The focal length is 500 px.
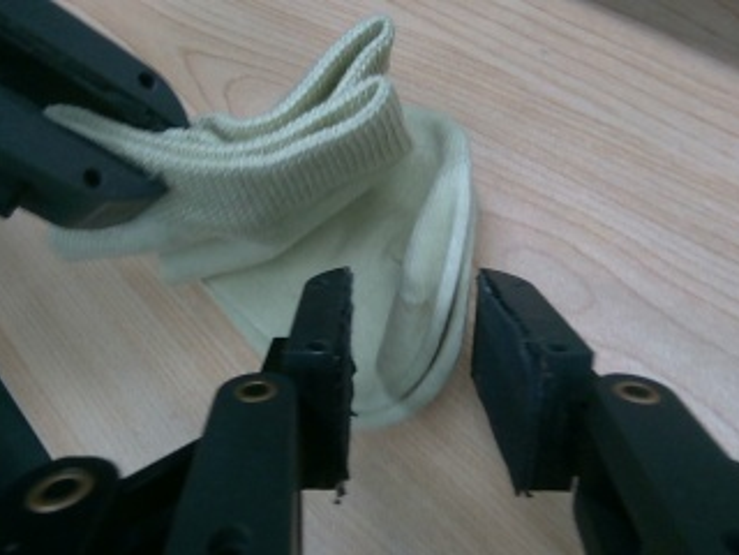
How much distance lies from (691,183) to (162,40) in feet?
0.641

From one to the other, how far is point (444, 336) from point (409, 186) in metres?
0.042

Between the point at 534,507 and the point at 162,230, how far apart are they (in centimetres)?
10.4

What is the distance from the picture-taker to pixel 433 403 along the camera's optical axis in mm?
126

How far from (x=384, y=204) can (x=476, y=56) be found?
69 mm

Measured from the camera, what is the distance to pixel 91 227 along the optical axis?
0.279 ft

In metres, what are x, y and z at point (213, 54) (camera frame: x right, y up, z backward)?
(-0.059, 0.085, -0.190)

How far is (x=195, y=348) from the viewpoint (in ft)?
0.494

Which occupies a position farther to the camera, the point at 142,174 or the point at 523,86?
the point at 523,86

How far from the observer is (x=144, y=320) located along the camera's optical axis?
0.159 m

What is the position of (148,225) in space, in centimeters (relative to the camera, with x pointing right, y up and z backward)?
(-4.8, 1.1, -10.8)

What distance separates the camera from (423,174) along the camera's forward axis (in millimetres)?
122

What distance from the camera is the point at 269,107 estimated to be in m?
0.174

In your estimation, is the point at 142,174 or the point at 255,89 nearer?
the point at 142,174

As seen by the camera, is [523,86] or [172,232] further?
[523,86]

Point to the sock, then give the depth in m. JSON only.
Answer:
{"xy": [435, 287], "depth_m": 0.096}

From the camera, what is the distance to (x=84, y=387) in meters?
0.156

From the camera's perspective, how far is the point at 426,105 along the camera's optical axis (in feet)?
0.513
